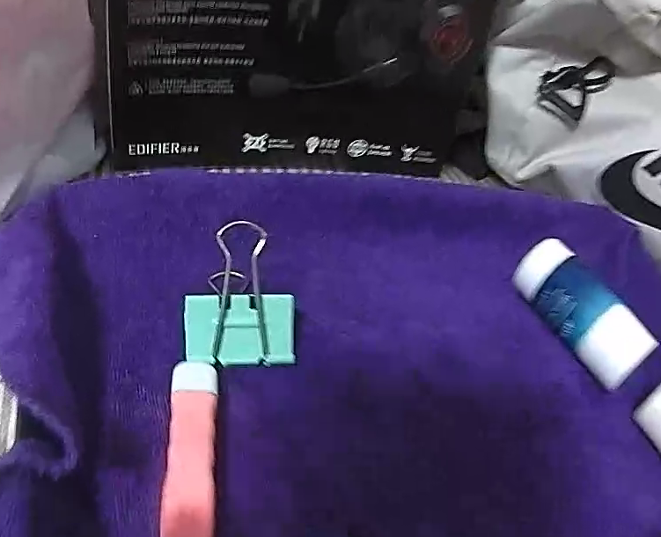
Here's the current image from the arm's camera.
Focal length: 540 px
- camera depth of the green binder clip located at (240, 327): 202 mm
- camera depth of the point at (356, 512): 168 mm
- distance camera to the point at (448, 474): 189 mm
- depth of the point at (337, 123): 316 mm
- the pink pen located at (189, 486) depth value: 151 mm
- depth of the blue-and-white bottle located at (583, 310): 242 mm
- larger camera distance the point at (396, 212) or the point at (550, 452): the point at (396, 212)
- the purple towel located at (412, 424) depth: 201 mm
